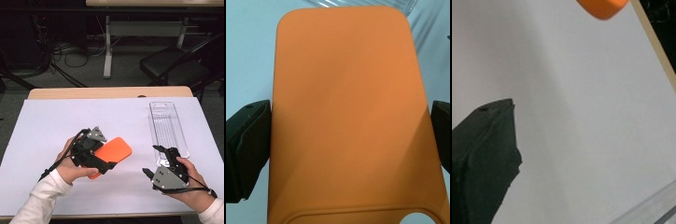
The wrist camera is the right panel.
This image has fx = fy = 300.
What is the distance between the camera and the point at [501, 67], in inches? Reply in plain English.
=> The distance between the lens and the point at [501, 67] is 9.9in.
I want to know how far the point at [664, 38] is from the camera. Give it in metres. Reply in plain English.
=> The point at [664, 38] is at a depth of 2.004m.
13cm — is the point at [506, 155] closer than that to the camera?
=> Yes
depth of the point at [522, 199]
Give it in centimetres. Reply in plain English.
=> The estimated depth of the point at [522, 199] from the camera is 21.2cm.
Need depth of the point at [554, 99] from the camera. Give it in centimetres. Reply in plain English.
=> Measured from the camera, the point at [554, 99] is 27.5cm away.
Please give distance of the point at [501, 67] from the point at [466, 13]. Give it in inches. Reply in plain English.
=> The direct distance between the point at [501, 67] and the point at [466, 13] works out to 2.1in.
